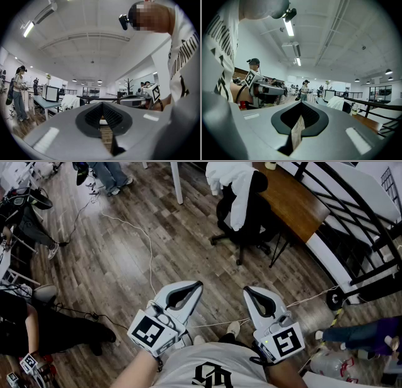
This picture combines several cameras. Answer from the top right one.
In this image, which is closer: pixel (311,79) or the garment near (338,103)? The garment near (338,103)
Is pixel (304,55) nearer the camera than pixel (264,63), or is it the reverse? Pixel (264,63)
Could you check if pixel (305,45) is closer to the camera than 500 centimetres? Yes
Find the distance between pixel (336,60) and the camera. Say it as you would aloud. Three hundred twenty-four centimetres
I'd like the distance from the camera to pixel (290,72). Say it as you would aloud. Five hundred ten centimetres
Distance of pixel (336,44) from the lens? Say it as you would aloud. One hundred eighty-seven centimetres
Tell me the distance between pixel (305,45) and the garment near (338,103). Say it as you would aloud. Two hundred eighty-nine centimetres
